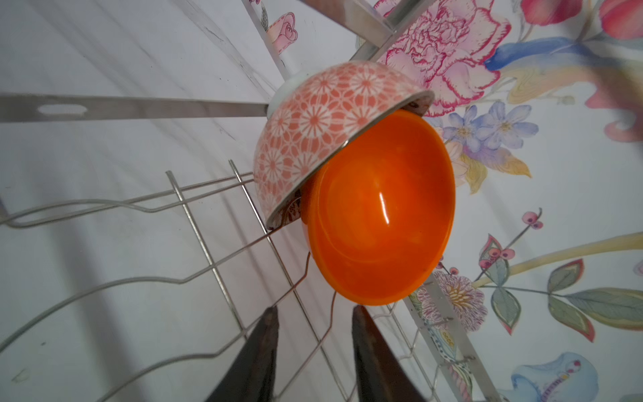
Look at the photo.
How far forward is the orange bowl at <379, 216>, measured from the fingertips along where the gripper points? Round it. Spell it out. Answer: seven centimetres
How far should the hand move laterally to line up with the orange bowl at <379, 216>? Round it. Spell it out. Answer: right: four centimetres
